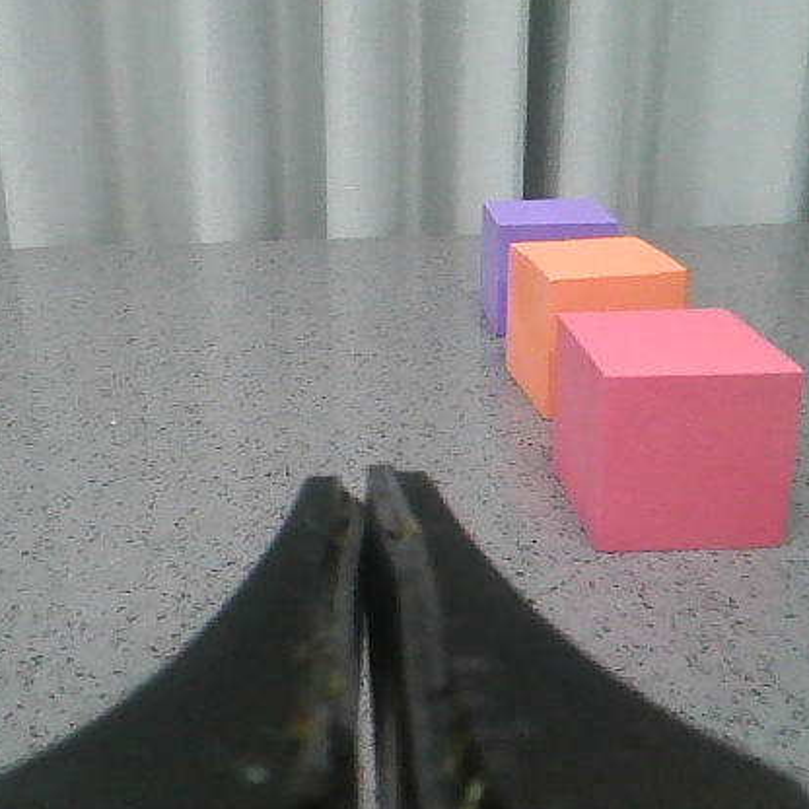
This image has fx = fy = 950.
Width-wise, the pinkish-red cube at (677, 417) comes in at 80 millimeters.
Of the orange cube at (599, 275) and the pinkish-red cube at (677, 417), the one sitting further away is the orange cube.
The distance separating the orange cube at (599, 275) and the pinkish-red cube at (677, 417) is roughly 106 millimeters.
